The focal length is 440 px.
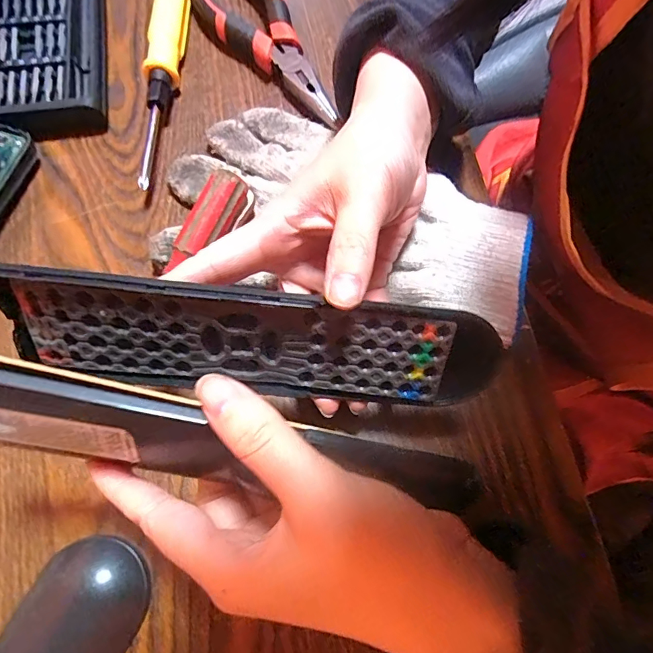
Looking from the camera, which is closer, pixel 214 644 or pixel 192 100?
pixel 214 644

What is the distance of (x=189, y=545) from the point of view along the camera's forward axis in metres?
0.140

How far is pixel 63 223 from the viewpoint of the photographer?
0.261m

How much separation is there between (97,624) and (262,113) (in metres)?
0.275

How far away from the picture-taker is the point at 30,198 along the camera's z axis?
264 mm

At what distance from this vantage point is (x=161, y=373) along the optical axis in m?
0.191

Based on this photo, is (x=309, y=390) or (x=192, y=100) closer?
(x=309, y=390)

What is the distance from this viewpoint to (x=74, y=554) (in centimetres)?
19.4

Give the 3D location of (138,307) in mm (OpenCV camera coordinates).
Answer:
(-70, -6, 171)

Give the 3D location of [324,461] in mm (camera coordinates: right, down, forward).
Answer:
(-1, 41, 130)

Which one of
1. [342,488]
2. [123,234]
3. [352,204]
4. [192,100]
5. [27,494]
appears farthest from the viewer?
[192,100]

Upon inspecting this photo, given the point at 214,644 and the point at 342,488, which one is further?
the point at 214,644

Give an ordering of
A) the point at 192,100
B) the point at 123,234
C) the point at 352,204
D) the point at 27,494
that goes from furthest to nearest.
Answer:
the point at 192,100 > the point at 123,234 > the point at 27,494 > the point at 352,204

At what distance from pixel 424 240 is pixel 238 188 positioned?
10.2 cm

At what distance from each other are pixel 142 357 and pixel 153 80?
186mm

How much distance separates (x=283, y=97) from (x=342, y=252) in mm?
175

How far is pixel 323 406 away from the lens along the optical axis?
0.197m

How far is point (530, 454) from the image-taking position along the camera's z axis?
21.2 cm

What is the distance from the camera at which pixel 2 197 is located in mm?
258

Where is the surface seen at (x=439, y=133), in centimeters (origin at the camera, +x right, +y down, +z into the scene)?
(6.0, -10.1, 24.2)

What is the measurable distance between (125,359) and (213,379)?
2.63 inches

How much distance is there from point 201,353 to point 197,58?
8.82 inches

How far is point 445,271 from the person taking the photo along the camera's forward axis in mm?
238
